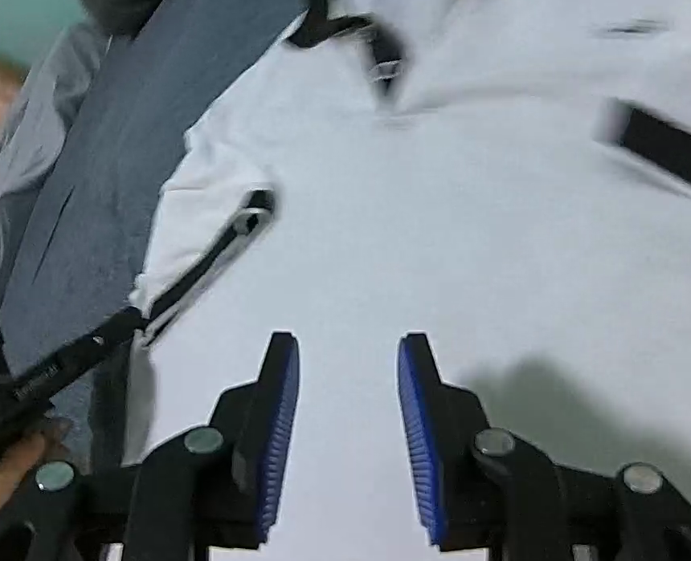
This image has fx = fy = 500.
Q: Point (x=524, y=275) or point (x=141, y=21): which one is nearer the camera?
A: Point (x=524, y=275)
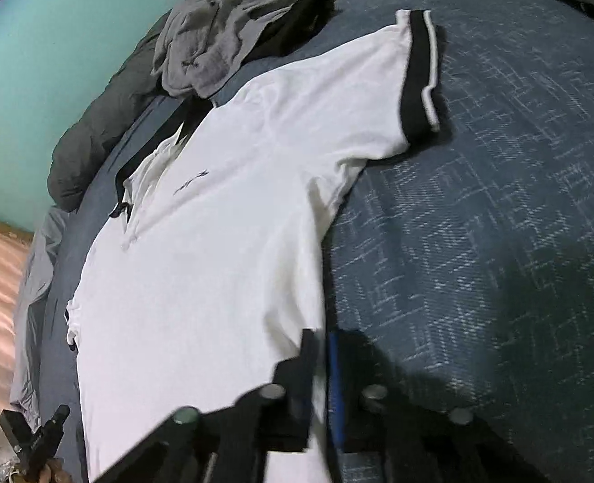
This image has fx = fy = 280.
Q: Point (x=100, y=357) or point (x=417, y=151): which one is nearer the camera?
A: Point (x=417, y=151)
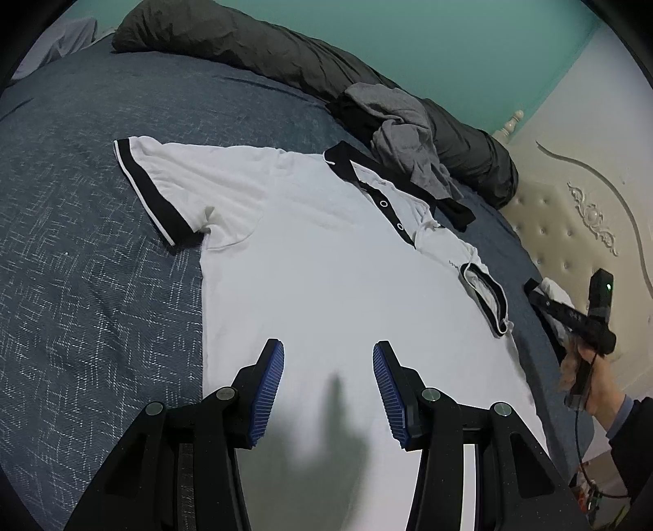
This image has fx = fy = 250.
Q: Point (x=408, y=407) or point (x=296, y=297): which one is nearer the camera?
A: Point (x=408, y=407)
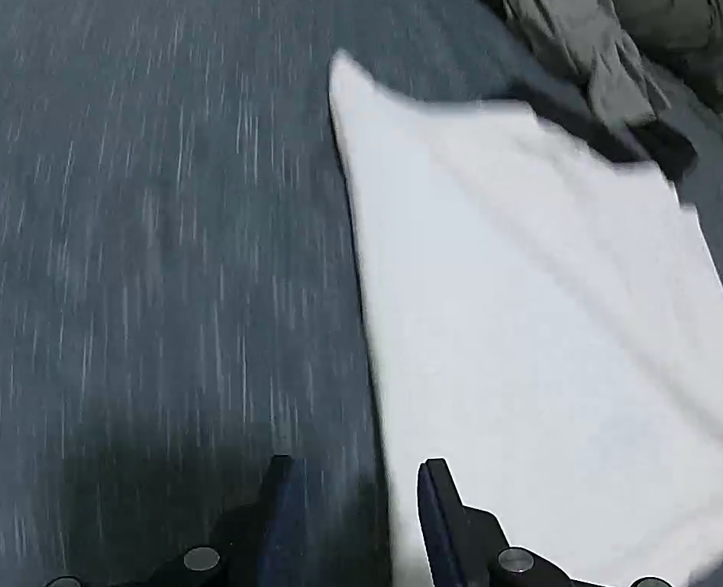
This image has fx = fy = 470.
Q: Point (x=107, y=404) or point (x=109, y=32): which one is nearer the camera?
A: Point (x=107, y=404)
